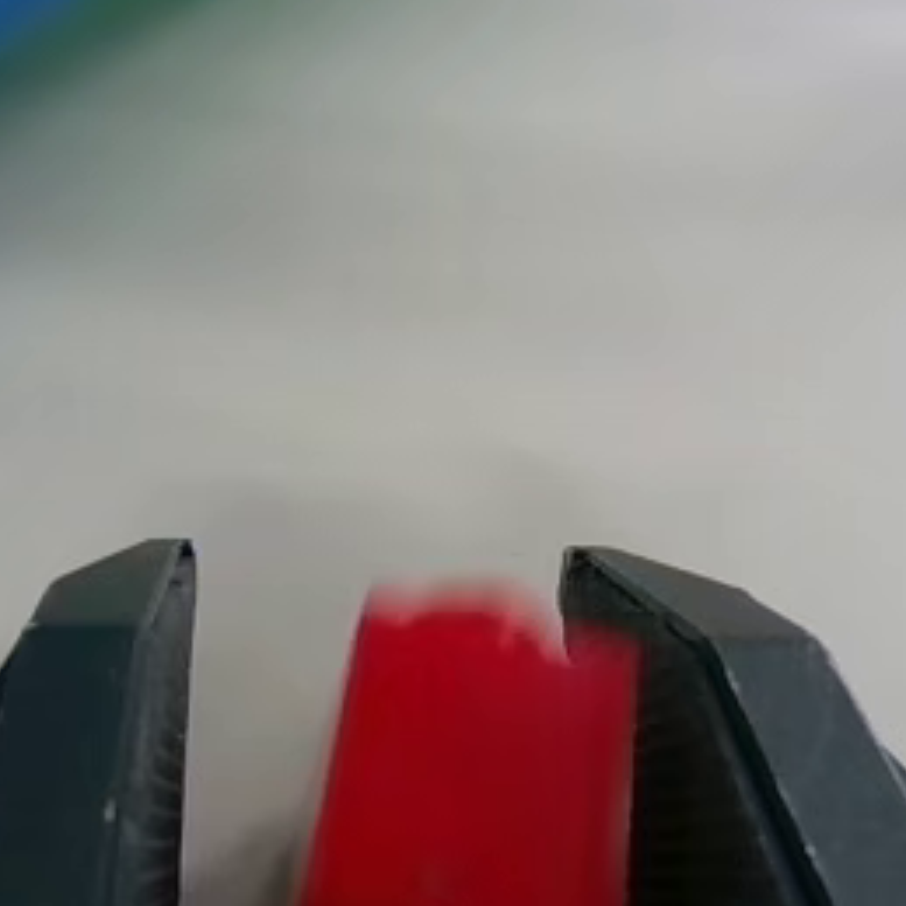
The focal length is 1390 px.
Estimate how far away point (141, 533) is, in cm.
11.5
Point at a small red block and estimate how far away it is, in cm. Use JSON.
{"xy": [449, 848], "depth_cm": 7.0}
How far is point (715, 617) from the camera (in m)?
0.08
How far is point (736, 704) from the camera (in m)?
0.07
